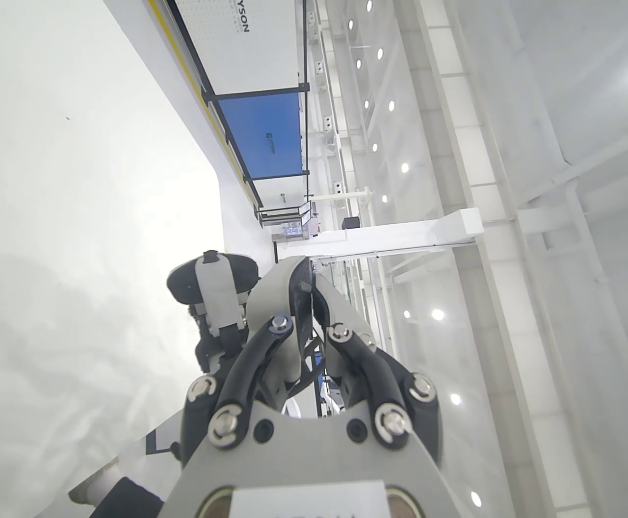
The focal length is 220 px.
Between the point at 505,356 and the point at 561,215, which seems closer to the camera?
the point at 561,215

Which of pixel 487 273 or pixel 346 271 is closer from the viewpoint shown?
pixel 487 273

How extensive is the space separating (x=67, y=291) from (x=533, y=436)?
12.993ft

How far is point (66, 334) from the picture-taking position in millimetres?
207

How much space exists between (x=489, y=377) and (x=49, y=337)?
13.191ft

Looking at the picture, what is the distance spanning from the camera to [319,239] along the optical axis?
362.6 centimetres

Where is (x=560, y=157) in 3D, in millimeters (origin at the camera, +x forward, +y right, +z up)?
(2311, 2663, 1138)

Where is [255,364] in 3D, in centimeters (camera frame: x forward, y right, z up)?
(7.6, -1.9, -3.5)

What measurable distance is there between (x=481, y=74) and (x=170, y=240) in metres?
4.398

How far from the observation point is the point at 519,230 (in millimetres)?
2718

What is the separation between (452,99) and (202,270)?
4.233m

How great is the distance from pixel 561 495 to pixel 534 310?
1.929 meters

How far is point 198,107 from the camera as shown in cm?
179.6

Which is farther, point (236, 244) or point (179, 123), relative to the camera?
point (236, 244)

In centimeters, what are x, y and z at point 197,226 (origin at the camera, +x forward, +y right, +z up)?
(49.4, -25.2, 8.6)

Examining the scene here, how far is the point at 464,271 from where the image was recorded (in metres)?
3.080

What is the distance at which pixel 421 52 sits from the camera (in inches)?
136.75

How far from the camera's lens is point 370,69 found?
4.198m

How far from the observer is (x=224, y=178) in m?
2.215

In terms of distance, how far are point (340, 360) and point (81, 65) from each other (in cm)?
41.1

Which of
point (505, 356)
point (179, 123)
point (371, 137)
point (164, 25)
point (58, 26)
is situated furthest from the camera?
point (371, 137)

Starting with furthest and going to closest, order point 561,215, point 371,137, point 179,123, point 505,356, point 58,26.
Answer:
point 371,137, point 505,356, point 561,215, point 179,123, point 58,26

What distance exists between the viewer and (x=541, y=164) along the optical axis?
2.456 meters
